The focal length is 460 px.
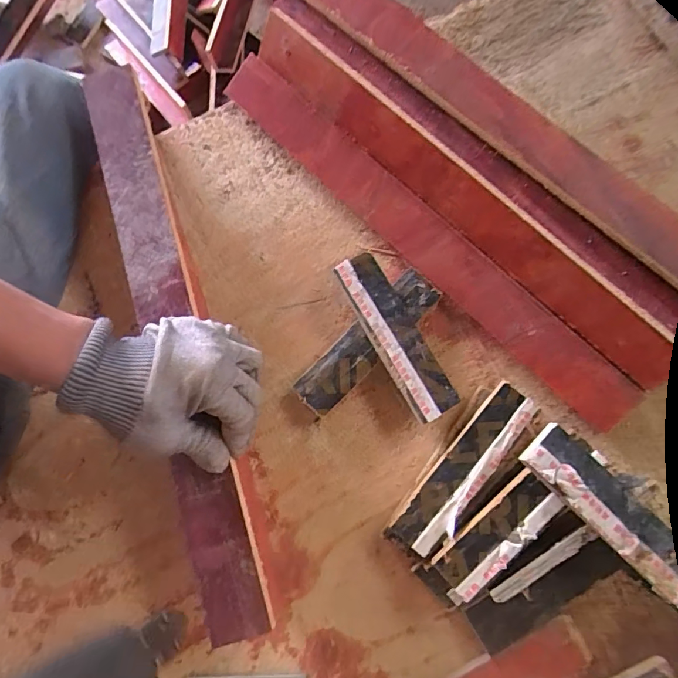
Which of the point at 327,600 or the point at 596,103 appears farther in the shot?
the point at 596,103

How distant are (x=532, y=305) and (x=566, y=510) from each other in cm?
17.7

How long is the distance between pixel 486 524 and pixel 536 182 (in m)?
0.301

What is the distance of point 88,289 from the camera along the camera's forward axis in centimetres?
46.7

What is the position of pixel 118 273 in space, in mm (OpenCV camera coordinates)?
(-229, -68, 476)

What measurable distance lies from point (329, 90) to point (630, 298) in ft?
1.106

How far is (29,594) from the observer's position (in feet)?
1.347

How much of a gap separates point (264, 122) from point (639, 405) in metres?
0.465

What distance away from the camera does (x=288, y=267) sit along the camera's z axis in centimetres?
46.3

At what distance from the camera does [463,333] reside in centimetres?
44.6

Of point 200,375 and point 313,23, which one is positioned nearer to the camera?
point 200,375

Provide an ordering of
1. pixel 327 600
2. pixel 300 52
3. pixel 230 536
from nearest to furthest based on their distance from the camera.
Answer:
pixel 230 536
pixel 327 600
pixel 300 52

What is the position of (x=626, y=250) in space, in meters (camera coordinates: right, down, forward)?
(0.250, -0.077, 0.400)

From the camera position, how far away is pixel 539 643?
38.7 cm

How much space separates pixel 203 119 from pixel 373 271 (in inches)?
10.06

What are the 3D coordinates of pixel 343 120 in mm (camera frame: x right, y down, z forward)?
(4, -216, 455)

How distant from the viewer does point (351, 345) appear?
429 millimetres

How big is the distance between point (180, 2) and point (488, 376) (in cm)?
118.2

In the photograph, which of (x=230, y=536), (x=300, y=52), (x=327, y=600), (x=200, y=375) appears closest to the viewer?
(x=200, y=375)

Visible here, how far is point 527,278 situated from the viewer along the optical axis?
42.8cm

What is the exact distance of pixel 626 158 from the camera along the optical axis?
47.0 cm

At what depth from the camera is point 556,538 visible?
37.1 centimetres

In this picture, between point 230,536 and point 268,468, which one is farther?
point 268,468
